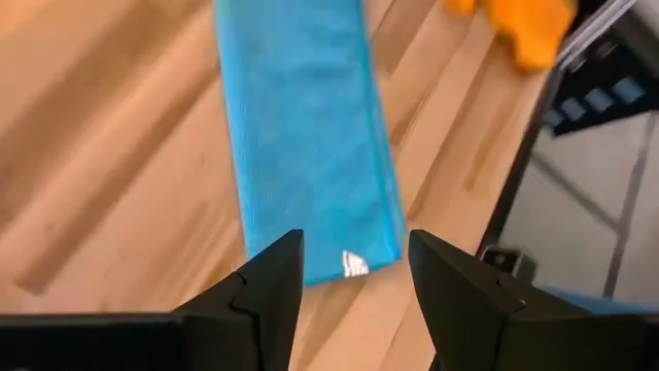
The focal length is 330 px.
When the point at (x=447, y=180) and the point at (x=211, y=45) are compared by camera distance, the farther is the point at (x=447, y=180).
The z-distance from the camera to the point at (x=173, y=165) is 27.1 cm.
In camera coordinates, the point at (x=602, y=116) has a depth of 60.2 cm.
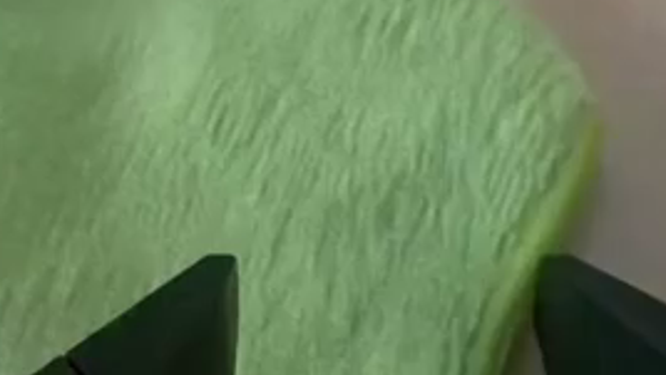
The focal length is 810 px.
When the point at (x=249, y=237) and the point at (x=197, y=319) are compared by camera distance, the farther is the point at (x=249, y=237).
The z-distance from the camera to the point at (x=324, y=110) is 13.3 cm.
In camera coordinates, the point at (x=560, y=264) has a depth of 10.3 cm.
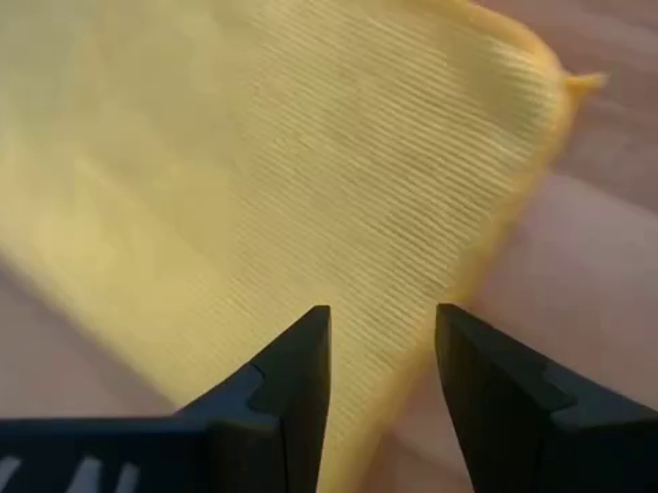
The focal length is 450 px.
When the point at (x=510, y=207) and the point at (x=184, y=175) are compared by camera distance, the farther is the point at (x=184, y=175).
The z-distance from the camera to the point at (x=516, y=375) is 6.7 cm.
In camera coordinates, the point at (x=584, y=386) has a depth of 6.4 cm.
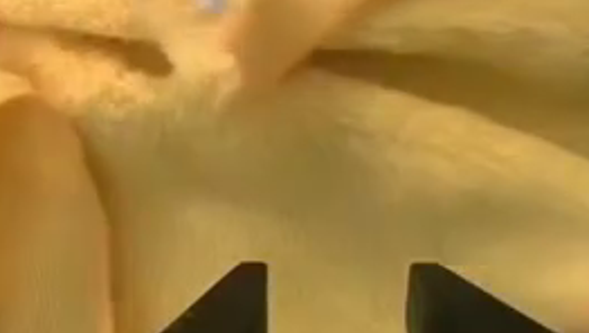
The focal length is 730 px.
When the point at (x=295, y=259) and the point at (x=257, y=300) are compared by camera distance, the farther is the point at (x=295, y=259).
The z-distance from the camera to the point at (x=387, y=183) is 18.3 cm.
In camera coordinates, the point at (x=136, y=154) has a depth of 19.5 cm.
